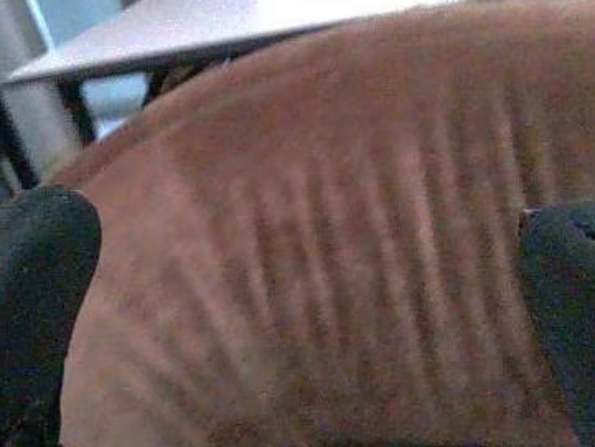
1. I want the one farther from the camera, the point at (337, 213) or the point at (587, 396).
point at (337, 213)
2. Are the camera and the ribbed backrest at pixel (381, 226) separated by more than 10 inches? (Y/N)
Y
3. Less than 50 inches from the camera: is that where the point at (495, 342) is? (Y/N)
Y
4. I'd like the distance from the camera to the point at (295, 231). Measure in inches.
23.6
